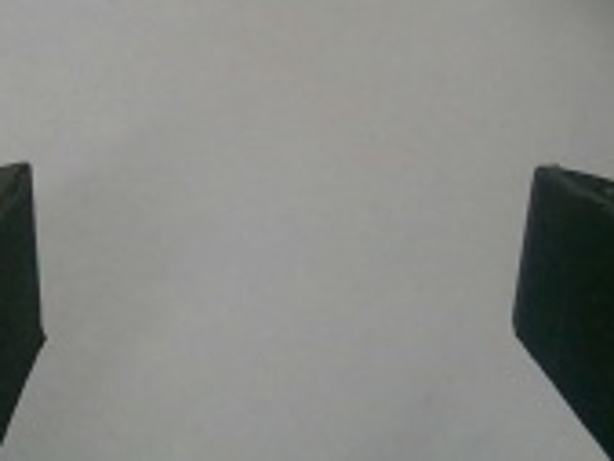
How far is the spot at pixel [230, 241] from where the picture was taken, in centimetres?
18.8 centimetres.
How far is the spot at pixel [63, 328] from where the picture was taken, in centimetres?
15.7 centimetres.
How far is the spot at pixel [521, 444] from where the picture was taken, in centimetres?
20.7 centimetres.
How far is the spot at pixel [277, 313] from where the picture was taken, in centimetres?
18.6 centimetres.
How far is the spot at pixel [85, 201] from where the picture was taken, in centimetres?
17.2 centimetres.
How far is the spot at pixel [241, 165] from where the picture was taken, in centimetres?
20.0 centimetres.
